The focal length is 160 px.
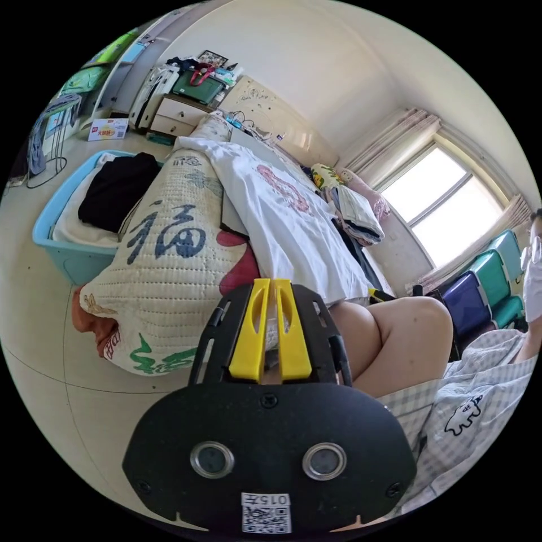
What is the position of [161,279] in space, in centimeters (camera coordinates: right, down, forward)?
(-9.9, 0.2, 12.0)

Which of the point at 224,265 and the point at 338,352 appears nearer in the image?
the point at 338,352

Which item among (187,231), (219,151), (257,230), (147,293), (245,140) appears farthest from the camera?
(245,140)

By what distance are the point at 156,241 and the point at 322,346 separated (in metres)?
0.165

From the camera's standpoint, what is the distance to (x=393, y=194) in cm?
172.1

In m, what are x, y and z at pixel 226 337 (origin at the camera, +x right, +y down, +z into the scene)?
(-0.024, 0.030, 0.075)

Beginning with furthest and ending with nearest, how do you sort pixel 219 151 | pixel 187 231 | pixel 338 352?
pixel 219 151 > pixel 187 231 > pixel 338 352

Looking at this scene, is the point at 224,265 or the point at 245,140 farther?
the point at 245,140

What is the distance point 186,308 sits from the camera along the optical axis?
12.9cm

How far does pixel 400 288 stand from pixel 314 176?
5.260ft

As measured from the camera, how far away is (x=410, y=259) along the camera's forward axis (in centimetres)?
136.9

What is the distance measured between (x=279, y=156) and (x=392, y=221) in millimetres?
1496

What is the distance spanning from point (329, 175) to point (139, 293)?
2017 millimetres

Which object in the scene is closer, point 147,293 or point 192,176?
point 147,293

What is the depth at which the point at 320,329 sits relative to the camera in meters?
0.079

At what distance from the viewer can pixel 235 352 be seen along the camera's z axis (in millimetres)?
68

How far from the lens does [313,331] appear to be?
0.078 metres

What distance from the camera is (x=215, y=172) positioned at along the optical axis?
26.2 centimetres

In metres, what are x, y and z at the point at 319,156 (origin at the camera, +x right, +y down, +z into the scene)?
(0.723, -1.896, 1.999)

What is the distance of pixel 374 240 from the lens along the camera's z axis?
0.828 metres

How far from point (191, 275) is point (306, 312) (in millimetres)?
106

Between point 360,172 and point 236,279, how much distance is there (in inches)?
101.22

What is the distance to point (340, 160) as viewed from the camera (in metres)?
2.039
